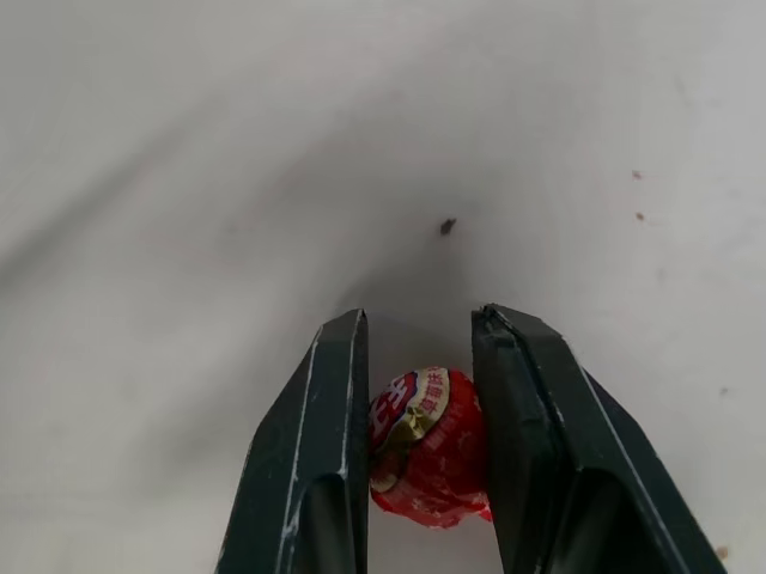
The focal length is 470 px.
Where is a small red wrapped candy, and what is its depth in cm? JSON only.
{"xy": [424, 447], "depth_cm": 8.1}
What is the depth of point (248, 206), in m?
0.105
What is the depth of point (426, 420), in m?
0.081
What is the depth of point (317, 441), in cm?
6.1
